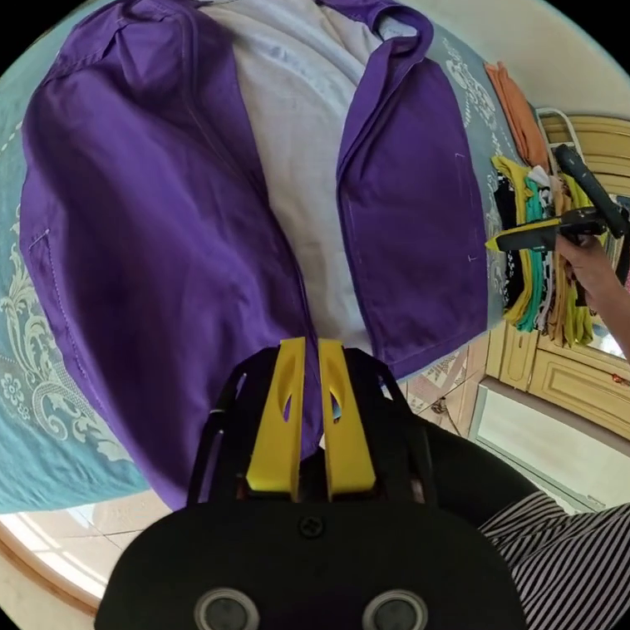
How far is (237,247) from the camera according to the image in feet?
0.605

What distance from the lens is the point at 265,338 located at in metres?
0.203

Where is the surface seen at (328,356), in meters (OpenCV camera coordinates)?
(0.007, 0.020, 0.110)

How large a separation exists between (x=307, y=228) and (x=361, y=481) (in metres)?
0.216

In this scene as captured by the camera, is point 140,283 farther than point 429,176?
No

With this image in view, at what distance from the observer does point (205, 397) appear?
0.189m

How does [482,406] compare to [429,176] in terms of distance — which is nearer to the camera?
[429,176]

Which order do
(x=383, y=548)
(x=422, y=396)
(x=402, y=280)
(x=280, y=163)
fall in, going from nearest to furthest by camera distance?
(x=383, y=548) < (x=280, y=163) < (x=402, y=280) < (x=422, y=396)

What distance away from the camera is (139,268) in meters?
0.162

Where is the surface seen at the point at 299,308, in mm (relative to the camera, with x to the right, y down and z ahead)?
(-14, -6, 218)

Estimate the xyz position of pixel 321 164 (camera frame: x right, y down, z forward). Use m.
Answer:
(0.007, -0.159, 0.221)

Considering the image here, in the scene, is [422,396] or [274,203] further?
[422,396]

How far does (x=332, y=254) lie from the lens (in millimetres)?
237

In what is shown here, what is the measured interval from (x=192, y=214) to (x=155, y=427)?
7.41 inches

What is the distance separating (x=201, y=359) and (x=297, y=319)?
0.094 meters

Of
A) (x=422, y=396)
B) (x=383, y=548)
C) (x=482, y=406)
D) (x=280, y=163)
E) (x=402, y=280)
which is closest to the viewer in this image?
(x=383, y=548)

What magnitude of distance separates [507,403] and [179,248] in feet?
7.128

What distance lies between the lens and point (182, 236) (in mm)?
174

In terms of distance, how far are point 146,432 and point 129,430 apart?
17 mm

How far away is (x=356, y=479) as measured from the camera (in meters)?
0.056

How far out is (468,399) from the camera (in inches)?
62.69

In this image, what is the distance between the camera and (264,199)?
7.94 inches

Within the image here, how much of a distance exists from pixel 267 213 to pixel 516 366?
203.6 centimetres
